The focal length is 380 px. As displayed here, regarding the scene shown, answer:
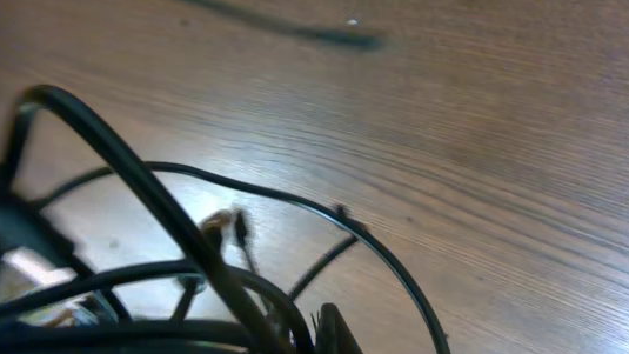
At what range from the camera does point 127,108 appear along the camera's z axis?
38.1 cm

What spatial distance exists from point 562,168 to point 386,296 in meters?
0.153

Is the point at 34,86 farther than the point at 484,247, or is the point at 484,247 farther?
the point at 34,86

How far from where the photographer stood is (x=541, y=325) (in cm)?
24.0

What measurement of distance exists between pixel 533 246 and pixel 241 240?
0.239m

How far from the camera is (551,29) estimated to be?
0.190 m

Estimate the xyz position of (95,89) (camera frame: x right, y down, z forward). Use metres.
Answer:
(-0.229, -0.091, 0.398)

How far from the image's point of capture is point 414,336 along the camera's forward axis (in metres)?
0.292

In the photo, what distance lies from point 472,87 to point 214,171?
0.739 feet

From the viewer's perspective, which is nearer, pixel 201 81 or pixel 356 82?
pixel 356 82

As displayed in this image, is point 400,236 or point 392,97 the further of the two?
point 400,236

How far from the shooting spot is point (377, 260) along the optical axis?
0.287 metres

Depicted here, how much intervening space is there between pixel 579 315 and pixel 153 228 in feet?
1.293

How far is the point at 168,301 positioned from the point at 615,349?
42.8cm

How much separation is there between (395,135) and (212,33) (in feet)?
0.541

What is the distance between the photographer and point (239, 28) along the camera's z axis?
28.4 cm

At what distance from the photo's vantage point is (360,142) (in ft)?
0.864

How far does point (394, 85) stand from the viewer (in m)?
0.239

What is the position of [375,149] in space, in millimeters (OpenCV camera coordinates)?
(42, -18, 260)

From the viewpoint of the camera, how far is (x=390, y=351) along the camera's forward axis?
1.012ft

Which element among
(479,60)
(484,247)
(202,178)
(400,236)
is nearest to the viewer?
(479,60)

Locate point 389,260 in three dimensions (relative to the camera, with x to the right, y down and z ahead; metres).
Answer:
(0.056, 0.062, 0.281)

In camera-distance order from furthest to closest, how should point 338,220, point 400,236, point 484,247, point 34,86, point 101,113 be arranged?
point 34,86 > point 101,113 > point 338,220 > point 400,236 > point 484,247
